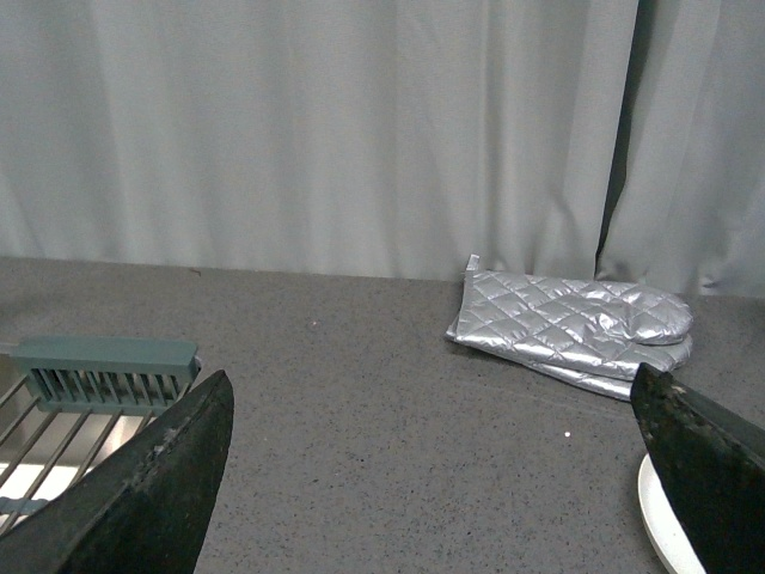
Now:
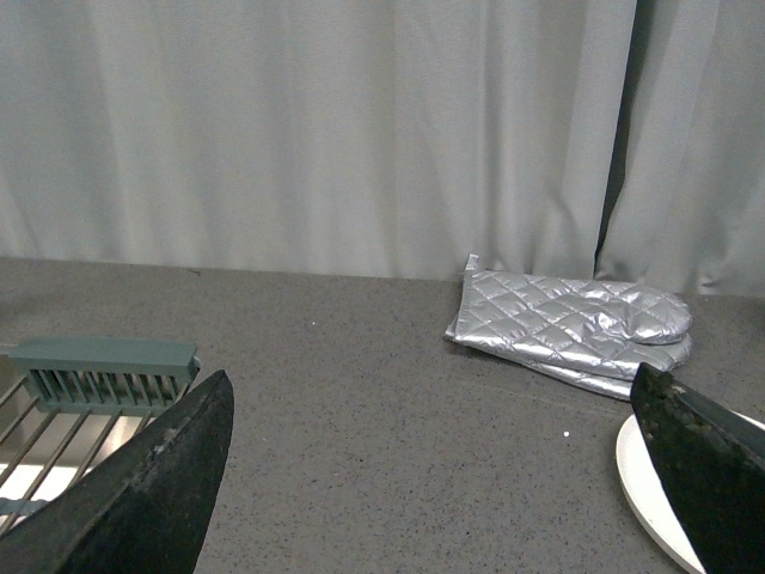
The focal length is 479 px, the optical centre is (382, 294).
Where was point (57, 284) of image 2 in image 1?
[58, 283]
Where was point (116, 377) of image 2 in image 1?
[117, 376]
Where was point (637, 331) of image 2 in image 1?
[638, 332]
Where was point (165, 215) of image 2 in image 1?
[166, 215]
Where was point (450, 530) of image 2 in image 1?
[451, 530]
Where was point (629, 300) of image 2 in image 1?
[630, 301]
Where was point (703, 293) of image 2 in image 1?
[704, 294]
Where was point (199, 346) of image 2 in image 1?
[200, 345]
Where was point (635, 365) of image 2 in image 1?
[635, 365]
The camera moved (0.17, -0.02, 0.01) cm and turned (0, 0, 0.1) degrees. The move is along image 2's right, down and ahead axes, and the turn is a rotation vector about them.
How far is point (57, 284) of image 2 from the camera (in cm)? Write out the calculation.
Same point in image 1: (58, 283)
Lens distortion: small
Corrected for the turn = (58, 283) rotated by (0, 0, -0.1) degrees = (58, 284)
Disparity in x = 58 - 57 = 1 px, too small to triangulate
Estimated depth: about 62.8 cm
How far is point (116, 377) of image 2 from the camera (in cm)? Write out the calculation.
Same point in image 1: (117, 376)
Lens distortion: small
Corrected for the turn = (117, 376) rotated by (0, 0, -0.1) degrees = (117, 376)
Disparity in x = 117 - 116 = 1 px, too small to triangulate
Estimated depth: about 49.7 cm
